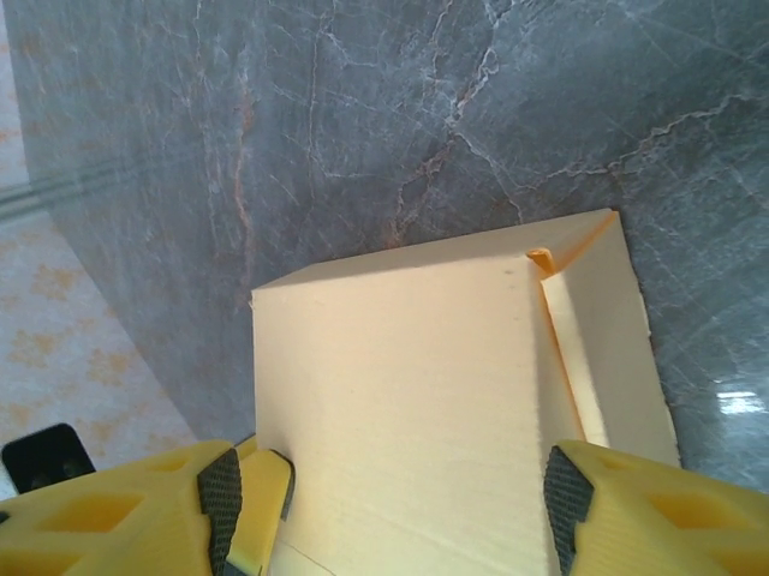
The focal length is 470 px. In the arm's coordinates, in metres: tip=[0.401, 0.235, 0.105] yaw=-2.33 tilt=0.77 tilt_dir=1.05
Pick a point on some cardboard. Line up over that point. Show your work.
Cardboard: at (417, 366)
Going straight down, the gripper lands at: (491, 366)
Offset right in the picture ≈ -0.021 m
Offset up in the picture ≈ -0.014 m
Picture right, in the arm's axes = (cos(yaw), sin(yaw)) = (cos(-2.33), sin(-2.33)) = (-0.688, -0.725)
Picture up, in the arm's axes = (-sin(yaw), cos(yaw)) = (0.725, -0.688)
Move = offset right × picture right + offset up × picture up = -0.021 × (-0.688, -0.725) + (-0.014) × (0.725, -0.688) = (0.004, 0.025) m
Target = tip + move = (0.401, 0.235) + (0.004, 0.025) = (0.405, 0.260) m
Length of the move = √(0.004² + 0.025²) = 0.025 m
Lined up already (within 0.02 m)? 0.025 ≥ 0.02, so no
